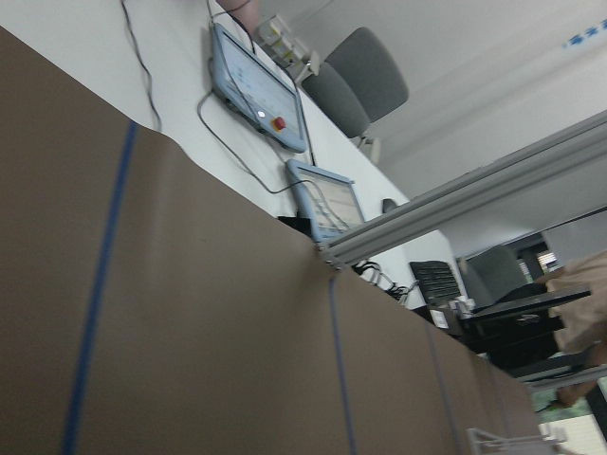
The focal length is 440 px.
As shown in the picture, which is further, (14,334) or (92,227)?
(92,227)

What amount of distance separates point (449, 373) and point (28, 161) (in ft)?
2.131

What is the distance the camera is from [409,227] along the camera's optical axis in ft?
1.972

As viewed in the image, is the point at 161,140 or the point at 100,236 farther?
the point at 161,140

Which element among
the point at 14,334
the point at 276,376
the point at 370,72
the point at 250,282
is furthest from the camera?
the point at 370,72

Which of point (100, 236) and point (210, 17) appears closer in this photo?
point (100, 236)

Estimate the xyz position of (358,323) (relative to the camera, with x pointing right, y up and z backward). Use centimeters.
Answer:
(7.7, -13.1, -61.6)

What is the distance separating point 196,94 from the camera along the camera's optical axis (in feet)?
2.581

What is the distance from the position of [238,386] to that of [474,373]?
506 millimetres

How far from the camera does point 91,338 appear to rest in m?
0.362

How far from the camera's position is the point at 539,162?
53.7cm

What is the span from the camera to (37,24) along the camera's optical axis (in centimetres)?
60.9

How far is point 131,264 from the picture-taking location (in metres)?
0.419

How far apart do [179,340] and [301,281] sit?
0.654ft

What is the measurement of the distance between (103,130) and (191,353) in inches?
9.95

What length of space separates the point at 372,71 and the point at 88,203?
1.951 metres

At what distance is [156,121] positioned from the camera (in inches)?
26.81

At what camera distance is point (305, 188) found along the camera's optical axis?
0.871m

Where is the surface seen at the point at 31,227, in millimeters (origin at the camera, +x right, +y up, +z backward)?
(-230, 2, -371)

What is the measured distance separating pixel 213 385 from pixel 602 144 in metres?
0.513

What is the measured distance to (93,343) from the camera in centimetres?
36.2

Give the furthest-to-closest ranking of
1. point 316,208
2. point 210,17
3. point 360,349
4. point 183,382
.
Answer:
point 210,17 → point 316,208 → point 360,349 → point 183,382

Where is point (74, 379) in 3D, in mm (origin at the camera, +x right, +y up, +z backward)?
(-177, -115, -339)
